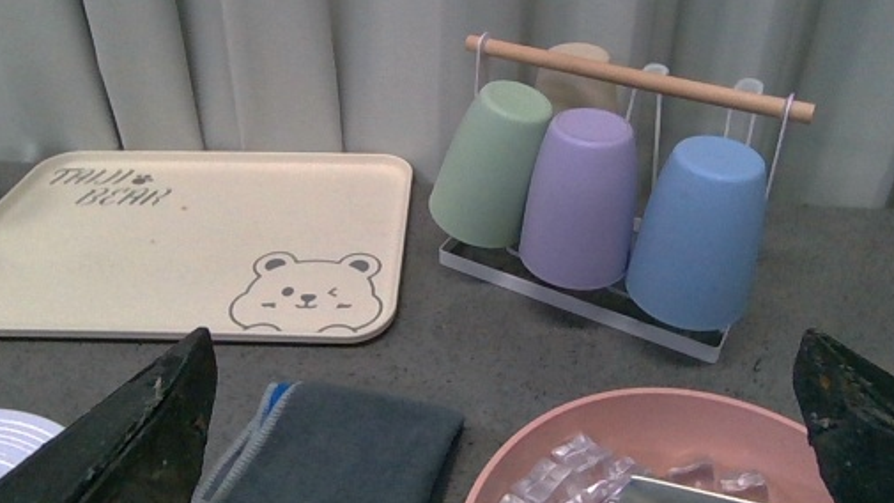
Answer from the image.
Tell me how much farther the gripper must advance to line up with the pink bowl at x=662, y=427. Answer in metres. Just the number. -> 0.159
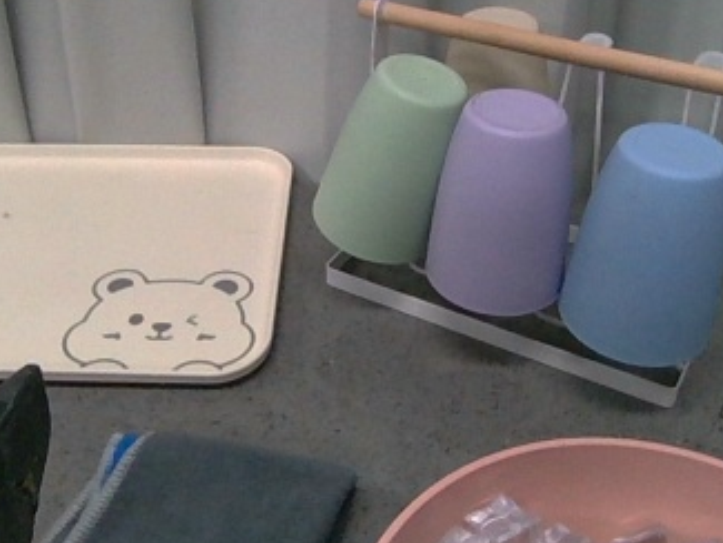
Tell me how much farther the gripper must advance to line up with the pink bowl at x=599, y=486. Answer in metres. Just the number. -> 0.161
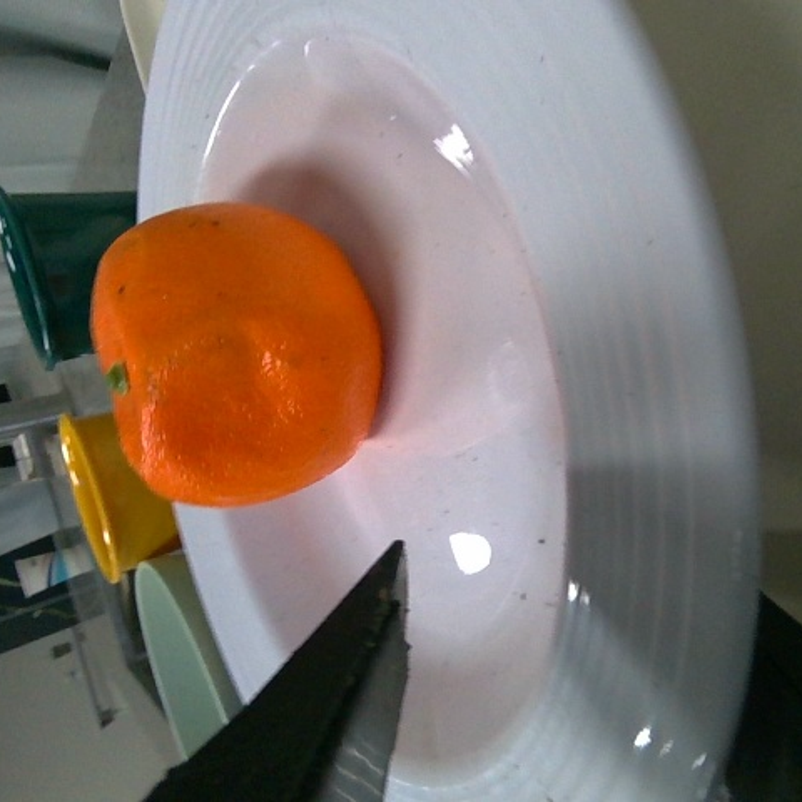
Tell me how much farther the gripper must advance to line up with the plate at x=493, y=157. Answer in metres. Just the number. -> 0.015
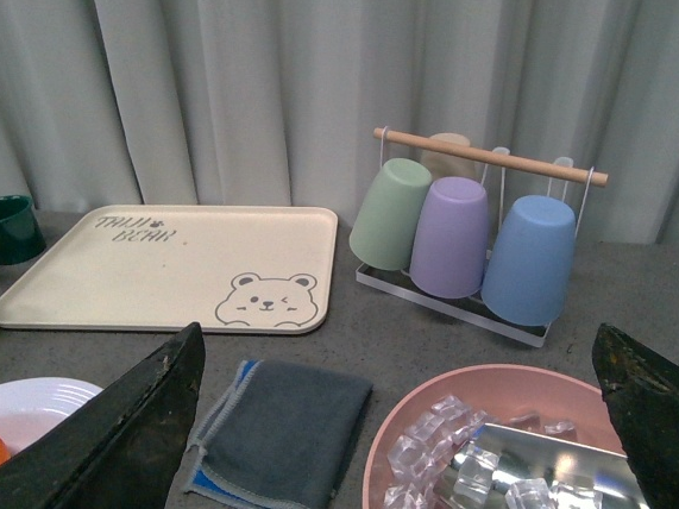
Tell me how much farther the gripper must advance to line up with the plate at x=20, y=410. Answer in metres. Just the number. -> 0.190
